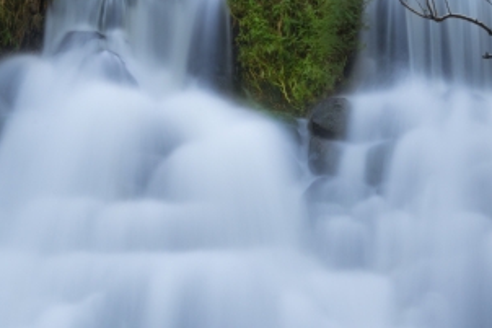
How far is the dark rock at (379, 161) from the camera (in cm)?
832.8
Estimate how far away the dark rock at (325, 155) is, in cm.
846.1
